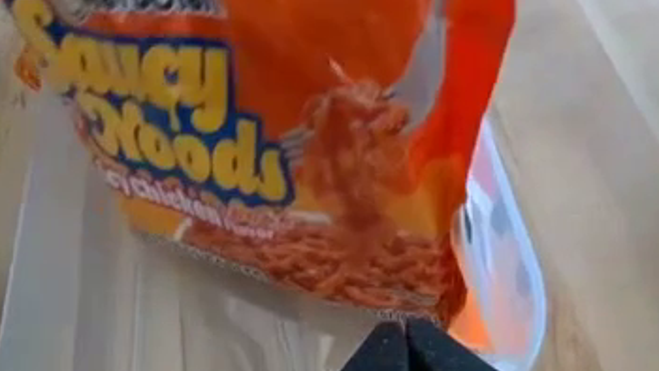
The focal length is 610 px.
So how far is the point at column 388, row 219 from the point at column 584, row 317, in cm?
8 cm
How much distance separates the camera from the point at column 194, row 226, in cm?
20 cm
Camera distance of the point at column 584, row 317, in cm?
18 cm
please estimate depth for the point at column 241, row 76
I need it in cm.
15 cm
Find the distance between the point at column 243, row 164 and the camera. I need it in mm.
167 mm
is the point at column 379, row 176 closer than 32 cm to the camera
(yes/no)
Yes
